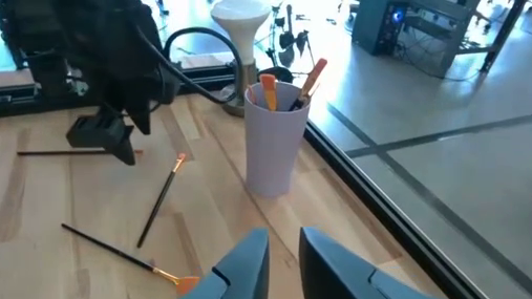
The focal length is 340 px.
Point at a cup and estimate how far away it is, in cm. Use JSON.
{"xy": [275, 127], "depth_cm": 37.3}
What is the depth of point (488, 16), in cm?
311.5
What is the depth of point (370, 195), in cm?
44.3
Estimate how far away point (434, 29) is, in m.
3.05
